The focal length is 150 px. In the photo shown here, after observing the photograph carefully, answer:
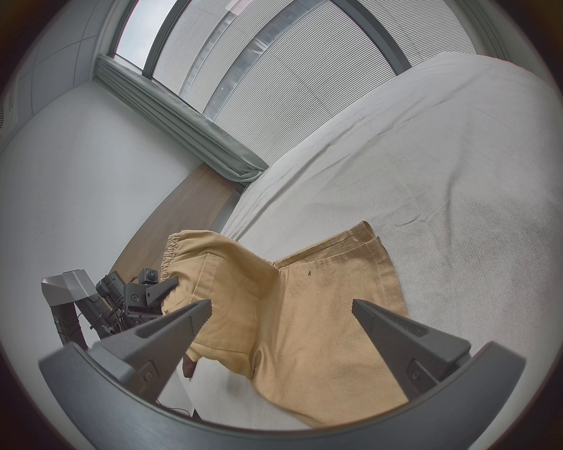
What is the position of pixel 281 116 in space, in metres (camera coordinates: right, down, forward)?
(0.003, -0.822, 0.999)

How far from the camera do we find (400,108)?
325 mm

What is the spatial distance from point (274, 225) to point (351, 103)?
1042 mm

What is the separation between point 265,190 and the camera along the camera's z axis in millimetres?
831

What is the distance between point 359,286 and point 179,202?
1204mm

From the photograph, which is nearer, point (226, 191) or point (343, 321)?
point (343, 321)

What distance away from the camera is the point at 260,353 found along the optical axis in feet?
0.672

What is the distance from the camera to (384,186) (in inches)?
9.56

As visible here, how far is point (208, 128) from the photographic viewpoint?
3.417ft

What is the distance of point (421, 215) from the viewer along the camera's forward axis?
0.163 metres

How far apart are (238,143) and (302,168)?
0.861 m

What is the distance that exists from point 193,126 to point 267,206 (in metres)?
1.064

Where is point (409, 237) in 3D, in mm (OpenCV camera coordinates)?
(171, 15, 164)

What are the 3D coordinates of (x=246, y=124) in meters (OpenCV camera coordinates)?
(-0.281, -0.822, 1.080)

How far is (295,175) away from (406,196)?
0.480 m

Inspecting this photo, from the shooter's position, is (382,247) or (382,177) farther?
(382,177)

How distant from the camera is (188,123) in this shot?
98.9cm

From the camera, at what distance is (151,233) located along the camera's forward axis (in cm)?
79.0

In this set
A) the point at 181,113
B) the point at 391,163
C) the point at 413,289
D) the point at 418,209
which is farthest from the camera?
the point at 181,113

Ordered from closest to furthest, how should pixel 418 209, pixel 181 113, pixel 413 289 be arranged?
pixel 413 289
pixel 418 209
pixel 181 113

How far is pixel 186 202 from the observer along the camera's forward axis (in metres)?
1.032

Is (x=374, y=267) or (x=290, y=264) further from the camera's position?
(x=290, y=264)

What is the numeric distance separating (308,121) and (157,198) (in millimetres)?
1247
